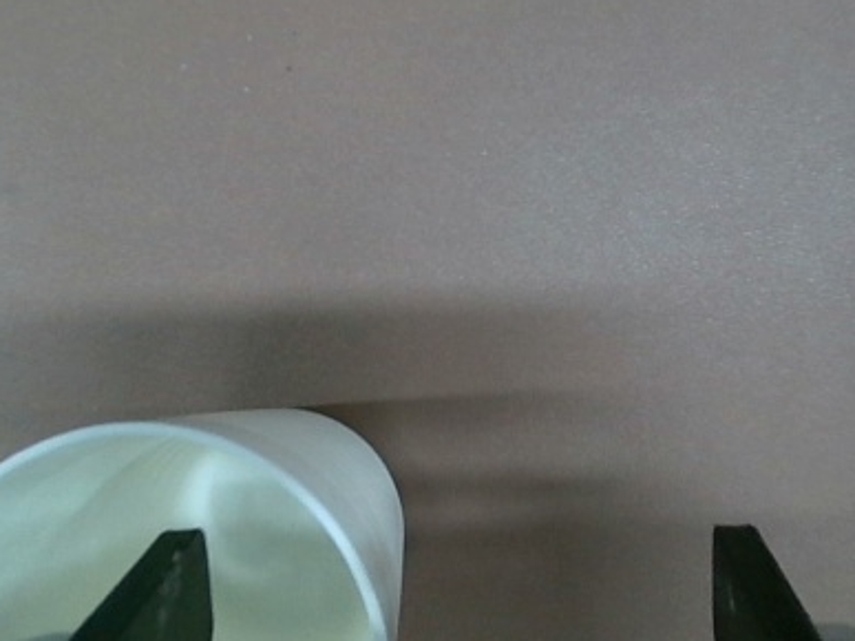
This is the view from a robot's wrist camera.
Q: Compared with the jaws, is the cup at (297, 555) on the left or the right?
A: left
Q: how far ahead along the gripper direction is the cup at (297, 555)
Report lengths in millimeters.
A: 35 mm
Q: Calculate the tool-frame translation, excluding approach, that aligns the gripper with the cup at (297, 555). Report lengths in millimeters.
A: 40 mm left; 22 mm down
